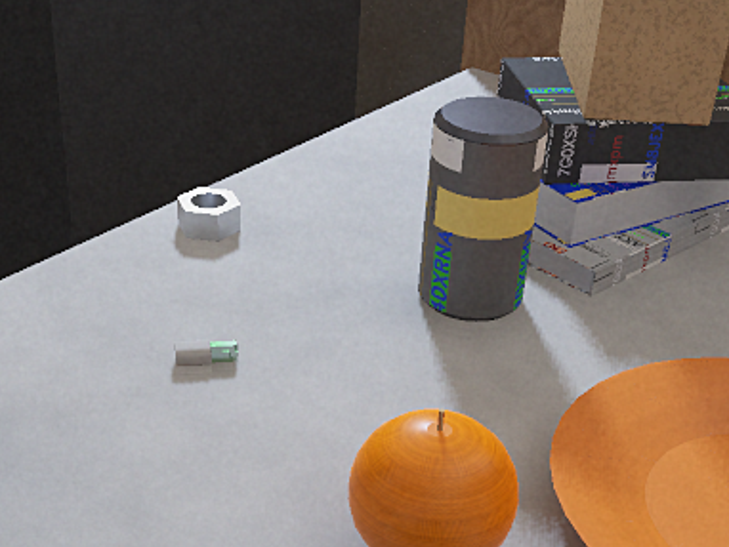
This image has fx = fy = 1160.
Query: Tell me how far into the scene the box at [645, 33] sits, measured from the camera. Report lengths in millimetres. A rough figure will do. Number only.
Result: 729
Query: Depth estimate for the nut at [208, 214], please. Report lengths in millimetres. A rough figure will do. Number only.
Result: 777
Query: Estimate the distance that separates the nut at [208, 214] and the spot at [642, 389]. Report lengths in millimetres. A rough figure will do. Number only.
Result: 312
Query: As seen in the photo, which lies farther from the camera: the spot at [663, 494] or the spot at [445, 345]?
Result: spot at [445, 345]
